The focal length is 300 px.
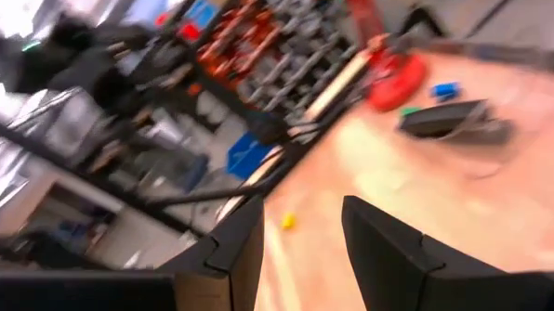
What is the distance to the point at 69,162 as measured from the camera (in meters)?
0.685

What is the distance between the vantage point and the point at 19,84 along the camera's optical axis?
33.2 centimetres

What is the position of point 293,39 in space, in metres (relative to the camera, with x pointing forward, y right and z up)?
(2.254, 0.120, 0.870)

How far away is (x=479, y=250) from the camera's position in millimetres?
346

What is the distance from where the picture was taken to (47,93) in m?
0.359

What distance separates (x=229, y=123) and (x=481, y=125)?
106.75 inches

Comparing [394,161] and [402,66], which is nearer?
[394,161]

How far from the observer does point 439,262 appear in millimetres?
61

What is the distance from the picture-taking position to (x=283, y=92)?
239.9cm

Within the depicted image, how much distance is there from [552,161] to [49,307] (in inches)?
18.02

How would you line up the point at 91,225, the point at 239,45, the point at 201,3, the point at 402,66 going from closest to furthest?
the point at 402,66 < the point at 201,3 < the point at 239,45 < the point at 91,225

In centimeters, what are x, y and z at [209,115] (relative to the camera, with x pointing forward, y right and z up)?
(285.2, -64.1, 37.9)

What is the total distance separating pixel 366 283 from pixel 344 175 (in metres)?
0.539

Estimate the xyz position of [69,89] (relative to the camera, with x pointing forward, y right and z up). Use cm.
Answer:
(36.5, -25.6, 8.1)

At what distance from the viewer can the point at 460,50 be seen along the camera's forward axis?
0.557 meters

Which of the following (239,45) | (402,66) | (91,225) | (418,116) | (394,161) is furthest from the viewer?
(91,225)

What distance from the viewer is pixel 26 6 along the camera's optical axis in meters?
3.191

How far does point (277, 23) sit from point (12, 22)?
3.106 metres

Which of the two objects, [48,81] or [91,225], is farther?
[91,225]

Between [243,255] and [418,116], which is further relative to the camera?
[418,116]

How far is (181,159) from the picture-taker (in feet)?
11.529

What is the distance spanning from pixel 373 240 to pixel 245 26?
92.89 inches

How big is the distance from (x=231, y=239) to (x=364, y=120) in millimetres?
642
